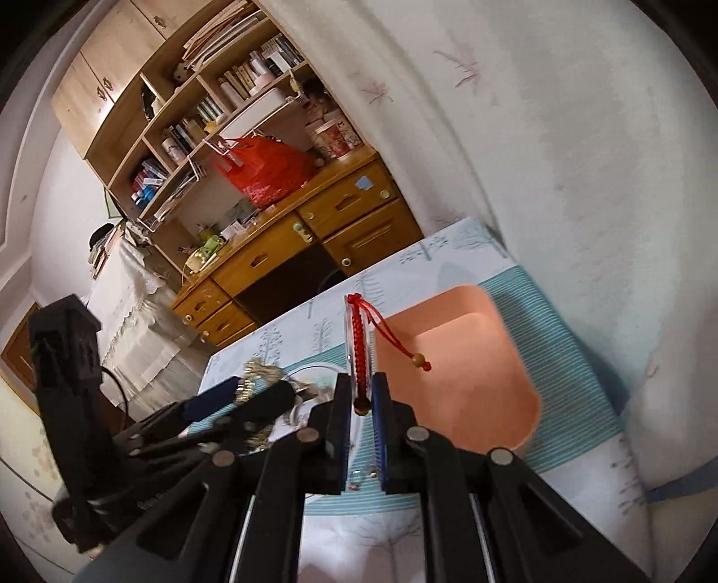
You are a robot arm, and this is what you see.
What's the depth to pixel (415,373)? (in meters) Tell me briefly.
The camera sees pixel (415,373) at a depth of 0.284 m.

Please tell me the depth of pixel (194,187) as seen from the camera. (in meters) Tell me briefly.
The range from the camera to pixel (194,187) is 1.039 m.

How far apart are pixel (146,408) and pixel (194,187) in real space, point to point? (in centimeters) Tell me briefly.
Taking depth into account, pixel (146,408) and pixel (194,187) are 165.5 cm apart.

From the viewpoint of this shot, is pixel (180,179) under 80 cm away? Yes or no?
no

